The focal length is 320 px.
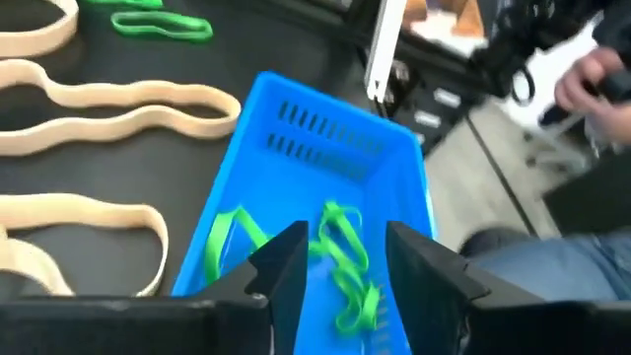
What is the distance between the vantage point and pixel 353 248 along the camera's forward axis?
0.204m

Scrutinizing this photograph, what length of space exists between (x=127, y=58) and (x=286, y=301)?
241 mm

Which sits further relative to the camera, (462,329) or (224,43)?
(224,43)

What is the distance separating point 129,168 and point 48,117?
54mm

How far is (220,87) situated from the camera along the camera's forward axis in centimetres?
25.6

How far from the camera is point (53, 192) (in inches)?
6.27

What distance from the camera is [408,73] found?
0.453 m

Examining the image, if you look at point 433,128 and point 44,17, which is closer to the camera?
point 44,17

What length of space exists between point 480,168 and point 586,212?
0.590 m

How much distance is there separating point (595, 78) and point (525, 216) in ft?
5.725

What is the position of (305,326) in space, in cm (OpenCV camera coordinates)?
(-0.7, 7.6, 16.7)

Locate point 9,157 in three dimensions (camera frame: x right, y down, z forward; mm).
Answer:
(-157, -12, 161)

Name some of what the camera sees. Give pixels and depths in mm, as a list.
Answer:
- blue rectangular plastic basket [295,138]: 222 mm

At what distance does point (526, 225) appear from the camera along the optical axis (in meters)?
1.764

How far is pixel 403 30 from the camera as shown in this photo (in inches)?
17.94

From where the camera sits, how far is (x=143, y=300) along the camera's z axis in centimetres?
3.6

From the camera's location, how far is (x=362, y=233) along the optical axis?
0.219 metres

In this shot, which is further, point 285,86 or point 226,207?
point 285,86
